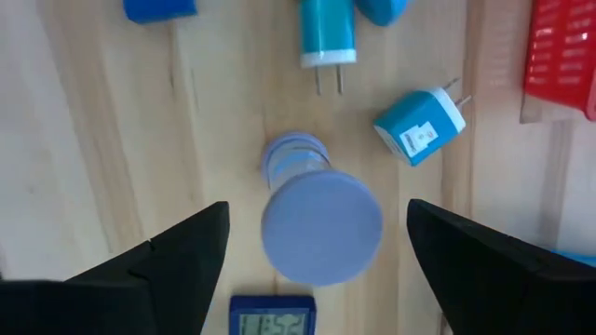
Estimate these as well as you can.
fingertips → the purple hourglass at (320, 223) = 0.003 meters.
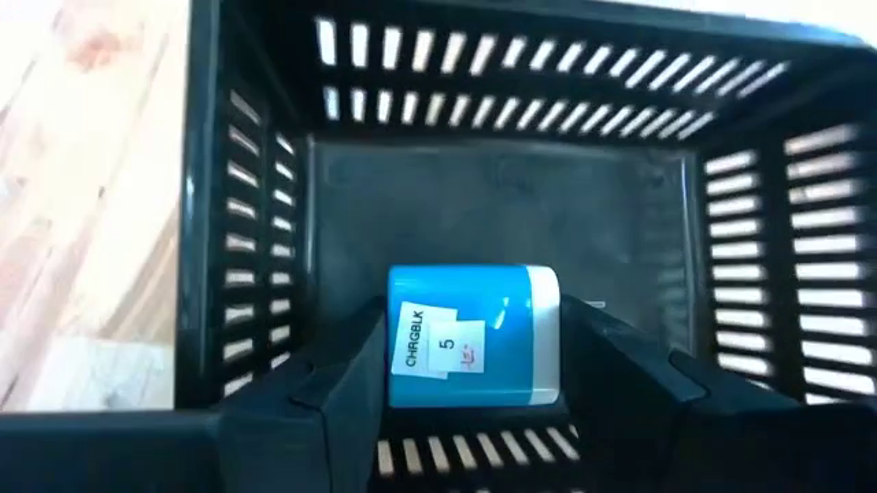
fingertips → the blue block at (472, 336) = 0.015 meters.
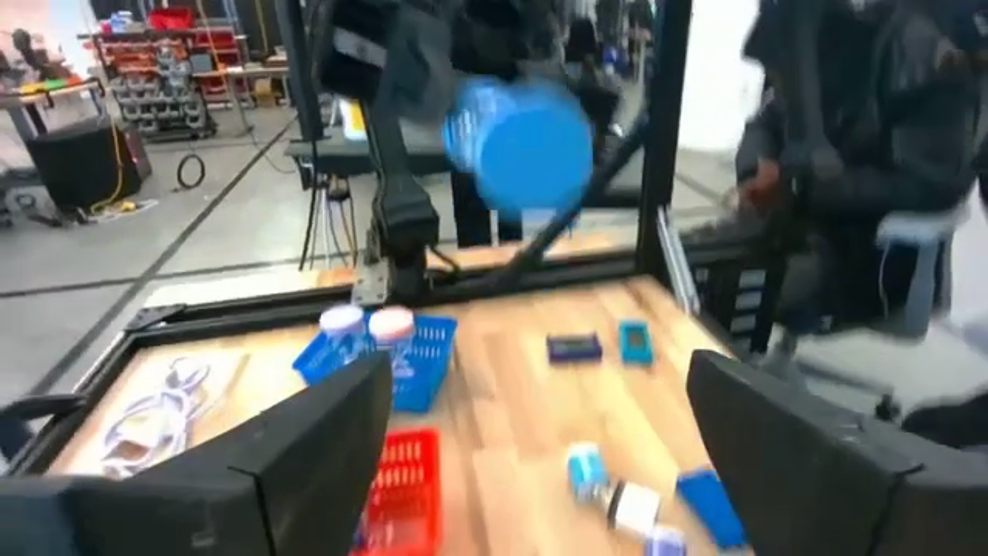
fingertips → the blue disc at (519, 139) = 0.101 meters.
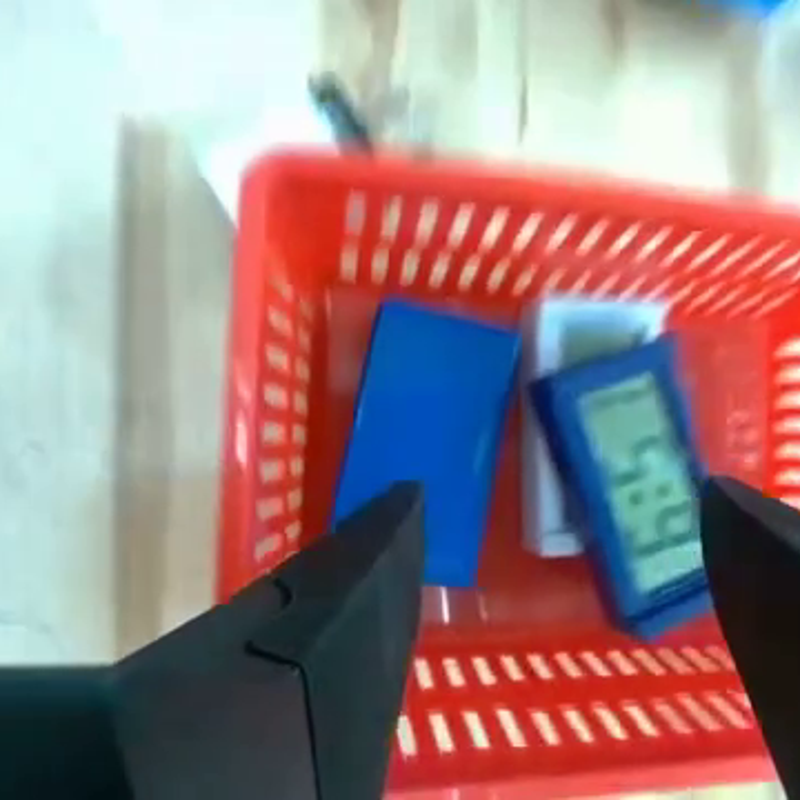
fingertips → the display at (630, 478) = 0.058 meters.
